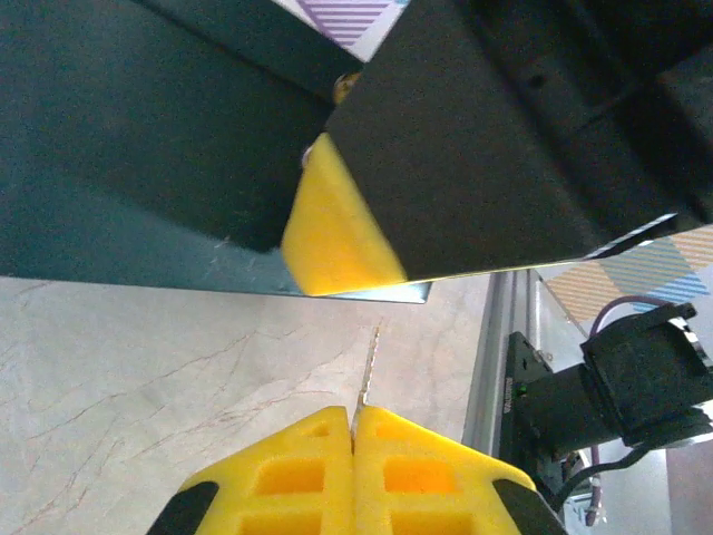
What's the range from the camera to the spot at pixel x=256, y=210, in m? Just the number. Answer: 0.119
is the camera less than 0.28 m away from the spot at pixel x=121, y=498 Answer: yes
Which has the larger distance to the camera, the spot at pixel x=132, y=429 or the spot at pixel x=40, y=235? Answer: spot at pixel x=132, y=429
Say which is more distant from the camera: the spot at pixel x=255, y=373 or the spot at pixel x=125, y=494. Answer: spot at pixel x=255, y=373
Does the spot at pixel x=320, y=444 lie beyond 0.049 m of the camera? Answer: yes
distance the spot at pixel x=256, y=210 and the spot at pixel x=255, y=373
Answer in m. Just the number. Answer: 0.119
